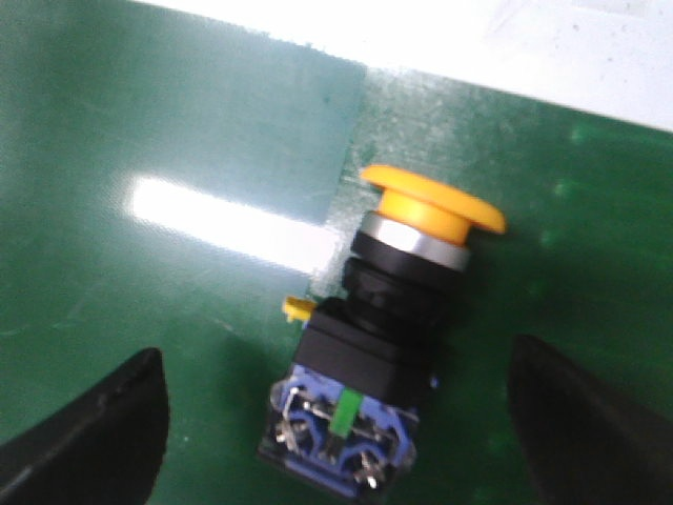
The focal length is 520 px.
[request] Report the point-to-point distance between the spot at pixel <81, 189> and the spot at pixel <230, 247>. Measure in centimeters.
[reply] 5.1 centimeters.
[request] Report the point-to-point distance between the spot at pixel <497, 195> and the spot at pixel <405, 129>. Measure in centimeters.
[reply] 3.3 centimeters.
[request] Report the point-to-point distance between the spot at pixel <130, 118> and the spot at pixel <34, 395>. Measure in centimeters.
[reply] 9.0 centimeters.
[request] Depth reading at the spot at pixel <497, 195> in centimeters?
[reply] 14.8 centimeters.
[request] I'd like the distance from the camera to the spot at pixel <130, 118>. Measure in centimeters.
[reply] 16.1 centimeters.
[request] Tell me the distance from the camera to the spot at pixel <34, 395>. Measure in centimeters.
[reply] 16.1 centimeters.
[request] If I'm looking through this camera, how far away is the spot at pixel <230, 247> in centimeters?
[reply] 15.6 centimeters.
